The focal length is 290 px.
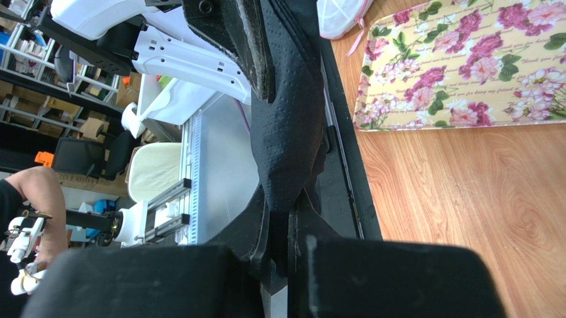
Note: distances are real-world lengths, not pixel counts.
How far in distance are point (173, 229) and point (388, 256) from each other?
88.6cm

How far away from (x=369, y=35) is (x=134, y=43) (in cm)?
39.1

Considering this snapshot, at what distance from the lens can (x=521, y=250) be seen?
30.2 centimetres

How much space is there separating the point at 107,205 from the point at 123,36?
3.741 m

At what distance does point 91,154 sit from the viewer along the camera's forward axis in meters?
3.344

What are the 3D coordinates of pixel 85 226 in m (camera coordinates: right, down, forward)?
(-0.602, 0.214, 0.877)

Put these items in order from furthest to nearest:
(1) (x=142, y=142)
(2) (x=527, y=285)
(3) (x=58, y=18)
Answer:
(1) (x=142, y=142)
(3) (x=58, y=18)
(2) (x=527, y=285)

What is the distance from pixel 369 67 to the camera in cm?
50.6

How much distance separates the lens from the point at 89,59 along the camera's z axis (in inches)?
15.96

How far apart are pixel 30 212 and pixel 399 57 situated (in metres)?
0.936

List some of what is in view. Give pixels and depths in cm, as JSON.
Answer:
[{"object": "napkin", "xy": [287, 132], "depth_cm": 9.2}]

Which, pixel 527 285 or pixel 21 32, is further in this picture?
pixel 21 32

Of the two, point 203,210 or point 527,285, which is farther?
point 203,210

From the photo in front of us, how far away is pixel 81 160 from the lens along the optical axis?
326.6 centimetres

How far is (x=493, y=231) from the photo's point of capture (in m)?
0.324

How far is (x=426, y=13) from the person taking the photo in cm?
45.6

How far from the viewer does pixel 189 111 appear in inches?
37.90

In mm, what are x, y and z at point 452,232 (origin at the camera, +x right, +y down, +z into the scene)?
(216, 93, 352)
